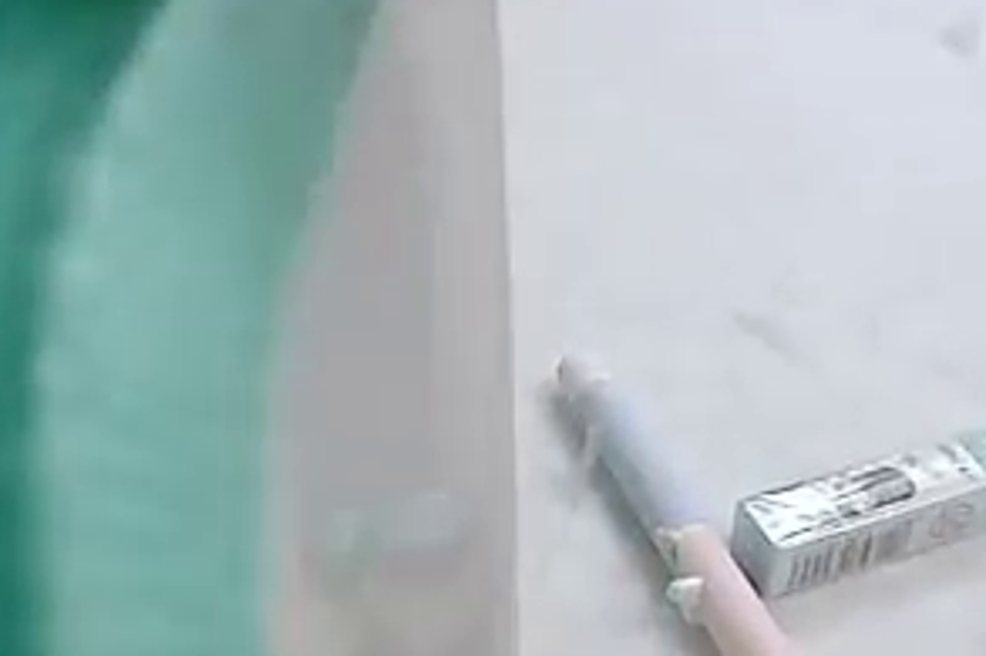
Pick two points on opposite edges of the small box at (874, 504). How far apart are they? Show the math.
Real span: about 2.0 cm
Edge pixels: (864, 467), (891, 560)
Span in the image = sqrt((891 - 864)^2 + (560 - 467)^2) = 97 px
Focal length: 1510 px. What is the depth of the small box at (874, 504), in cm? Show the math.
Distance from the camera = focal length * real span / span in the image = 1510 * 2.0 / 97 = 31.1 cm
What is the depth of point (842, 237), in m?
0.398
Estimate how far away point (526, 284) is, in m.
0.396
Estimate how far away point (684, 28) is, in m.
0.479
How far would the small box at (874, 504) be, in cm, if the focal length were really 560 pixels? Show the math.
Distance from the camera = focal length * real span / span in the image = 560 * 2.0 / 97 = 11.5 cm
